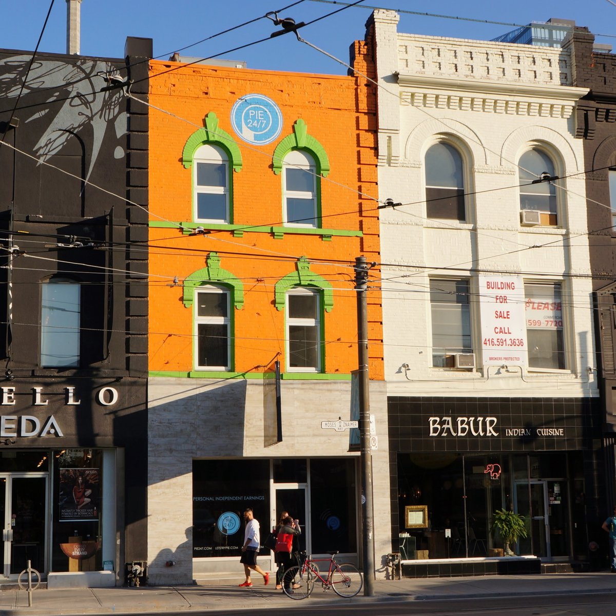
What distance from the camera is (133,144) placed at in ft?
67.7

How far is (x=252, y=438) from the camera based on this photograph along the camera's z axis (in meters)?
20.3

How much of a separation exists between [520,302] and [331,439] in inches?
246

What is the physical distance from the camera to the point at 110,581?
62.8ft

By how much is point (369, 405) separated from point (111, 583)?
23.0ft

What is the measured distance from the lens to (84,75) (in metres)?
20.5

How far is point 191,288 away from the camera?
812 inches

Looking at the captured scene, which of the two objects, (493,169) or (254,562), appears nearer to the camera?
(254,562)

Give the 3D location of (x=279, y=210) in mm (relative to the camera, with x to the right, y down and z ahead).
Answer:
(-699, -2388, 21500)

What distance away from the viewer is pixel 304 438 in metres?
20.7

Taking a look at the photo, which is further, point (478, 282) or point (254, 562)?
point (478, 282)

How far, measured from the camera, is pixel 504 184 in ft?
75.8

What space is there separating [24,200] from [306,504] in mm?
9674

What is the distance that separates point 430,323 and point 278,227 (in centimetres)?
457

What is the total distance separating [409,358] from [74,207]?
8814mm

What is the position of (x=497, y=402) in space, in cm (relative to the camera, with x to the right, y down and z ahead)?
(479, 238, 2212)

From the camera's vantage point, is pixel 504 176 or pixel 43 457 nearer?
pixel 43 457

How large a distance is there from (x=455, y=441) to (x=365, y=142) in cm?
786

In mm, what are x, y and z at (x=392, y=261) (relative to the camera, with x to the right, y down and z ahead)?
(2141, -1171, 22078)

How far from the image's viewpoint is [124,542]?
19234 mm

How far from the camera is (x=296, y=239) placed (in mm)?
21547
